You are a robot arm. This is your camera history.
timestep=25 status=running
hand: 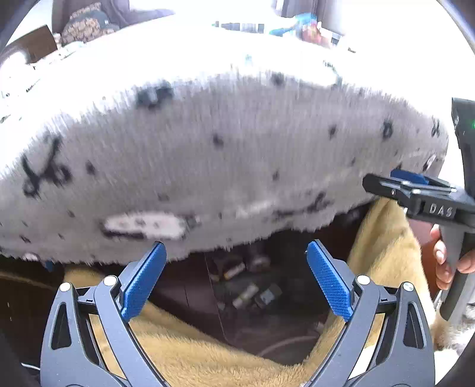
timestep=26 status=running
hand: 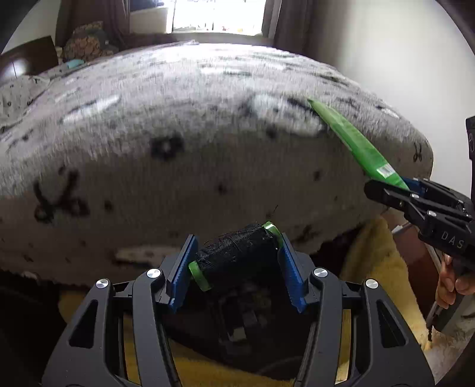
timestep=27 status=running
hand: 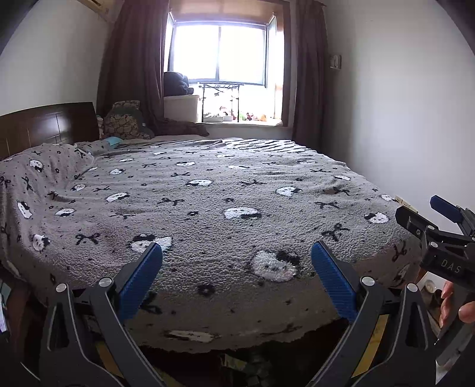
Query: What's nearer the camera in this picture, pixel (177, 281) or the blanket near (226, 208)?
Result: pixel (177, 281)
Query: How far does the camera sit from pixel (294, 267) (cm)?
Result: 31.0 cm
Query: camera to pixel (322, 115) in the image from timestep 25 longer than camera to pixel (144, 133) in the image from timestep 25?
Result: yep
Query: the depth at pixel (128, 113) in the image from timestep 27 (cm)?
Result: 145.6 cm
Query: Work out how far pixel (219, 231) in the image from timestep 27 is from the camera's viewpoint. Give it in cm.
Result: 39.9 cm
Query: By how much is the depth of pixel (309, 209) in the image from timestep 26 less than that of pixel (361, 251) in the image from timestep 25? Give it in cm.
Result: 15.6 cm
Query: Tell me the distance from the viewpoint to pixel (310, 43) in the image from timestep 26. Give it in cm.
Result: 131.8 cm
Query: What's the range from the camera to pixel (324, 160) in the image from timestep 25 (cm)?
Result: 16.2 cm
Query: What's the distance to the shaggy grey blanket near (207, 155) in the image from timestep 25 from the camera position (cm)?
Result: 12.8 cm
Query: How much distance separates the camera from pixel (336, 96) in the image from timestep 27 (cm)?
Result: 164.7 cm
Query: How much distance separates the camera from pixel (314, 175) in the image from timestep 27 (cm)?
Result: 74.3 cm
